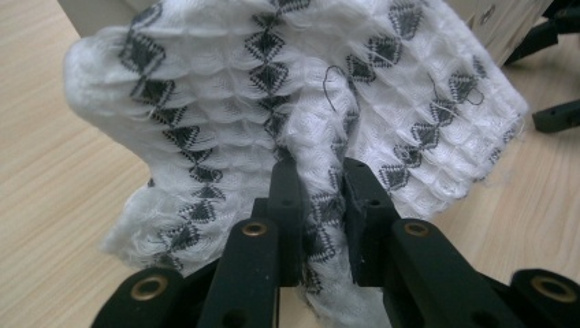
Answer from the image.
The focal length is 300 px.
(1) i need the depth for the patterned white cloth at pixel [287, 103]
I need it in centimeters.
Solution: 10.3
(2) Point [86, 260] and the patterned white cloth at pixel [287, 103]: distance? I need it in centimeters.
Solution: 15.2
(3) Seen from the camera, which is farther off, point [311, 104] or point [510, 207]?
Solution: point [510, 207]
(4) Using depth, how far is point [415, 160] from point [92, 284]? I need it in centimeters.
Solution: 17.8
(5) Between point [201, 160] and point [510, 207], how far is it? I need it in centimeters.
Solution: 20.2
(6) What's the front-to-back distance from point [337, 111] to point [92, 284], relative to the camera? I need it in centimeters.
Solution: 6.0
(7) Along the viewing direction, how far away is point [415, 160]? I need it in centimeters.
Solution: 12.5
